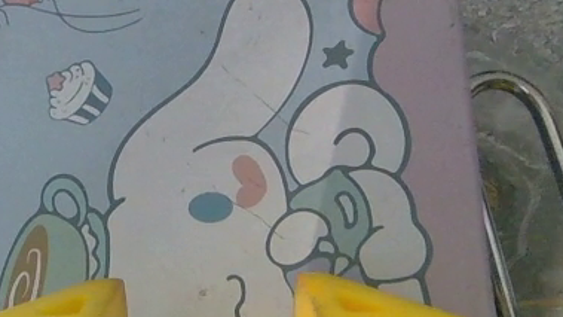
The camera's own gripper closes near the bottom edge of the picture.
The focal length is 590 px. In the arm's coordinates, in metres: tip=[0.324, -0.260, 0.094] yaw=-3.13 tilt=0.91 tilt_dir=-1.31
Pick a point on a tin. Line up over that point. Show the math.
Tin: at (164, 104)
Going straight down, the gripper lands at: (224, 313)
Gap right in the picture ~ -0.012 m
Gap up in the picture ~ 0.040 m
Picture right, in the arm's axes = (cos(yaw), sin(yaw)) = (cos(-3.13), sin(-3.13)) = (-1.000, -0.012)
Picture up, in the arm's axes = (-sin(yaw), cos(yaw)) = (0.012, -1.000)
Move = gap right * picture right + gap up * picture up = -0.012 * (-1.000, -0.012) + 0.040 * (0.012, -1.000) = (0.012, -0.040) m
Goal = tip + move = (0.324, -0.260) + (0.012, -0.040) = (0.336, -0.300) m
Distance to move = sqrt(0.012**2 + (-0.040)**2) = 0.042 m
Lined up before the move (within 0.02 m)? 0.042 >= 0.02, so no
